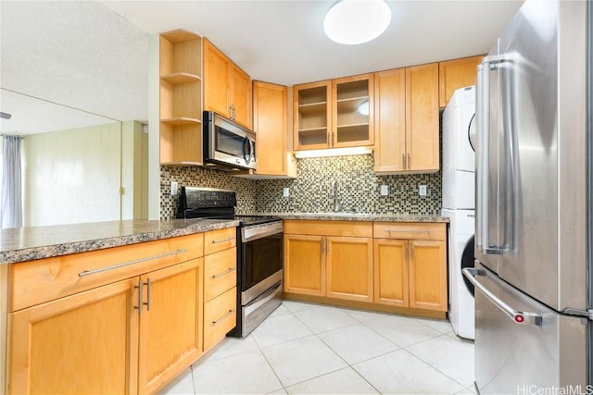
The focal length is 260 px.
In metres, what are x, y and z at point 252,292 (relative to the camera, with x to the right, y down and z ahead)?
(-0.35, 0.75, 2.02)

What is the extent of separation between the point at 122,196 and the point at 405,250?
475cm

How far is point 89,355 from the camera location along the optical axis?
0.95 metres

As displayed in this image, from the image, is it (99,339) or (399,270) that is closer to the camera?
(99,339)

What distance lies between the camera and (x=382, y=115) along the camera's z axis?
2596 millimetres

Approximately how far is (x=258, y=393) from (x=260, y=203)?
226 cm

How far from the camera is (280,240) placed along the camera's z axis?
8.32 feet

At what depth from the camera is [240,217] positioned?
2.62 meters

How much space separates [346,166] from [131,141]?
3.89 metres

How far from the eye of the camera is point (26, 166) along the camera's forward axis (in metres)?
5.16

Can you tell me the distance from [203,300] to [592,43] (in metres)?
1.86

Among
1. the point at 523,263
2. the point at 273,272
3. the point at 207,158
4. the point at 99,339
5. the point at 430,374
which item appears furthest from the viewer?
the point at 273,272

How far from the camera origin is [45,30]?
1.97 m

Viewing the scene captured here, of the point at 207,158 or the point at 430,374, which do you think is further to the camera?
the point at 207,158

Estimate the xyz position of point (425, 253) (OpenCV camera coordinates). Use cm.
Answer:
(110, 48, 219)

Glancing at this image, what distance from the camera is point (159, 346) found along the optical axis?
4.10 ft

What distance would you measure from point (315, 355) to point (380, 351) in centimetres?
44

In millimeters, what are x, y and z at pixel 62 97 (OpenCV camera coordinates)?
(-3115, -1333, 3418)

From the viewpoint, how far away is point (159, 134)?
76.5 inches

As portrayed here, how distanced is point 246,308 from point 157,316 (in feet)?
2.63

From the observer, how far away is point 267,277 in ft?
7.45

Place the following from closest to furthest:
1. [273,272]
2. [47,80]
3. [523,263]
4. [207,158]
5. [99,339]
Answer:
[523,263] → [99,339] → [207,158] → [273,272] → [47,80]

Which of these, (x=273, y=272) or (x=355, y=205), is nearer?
(x=273, y=272)
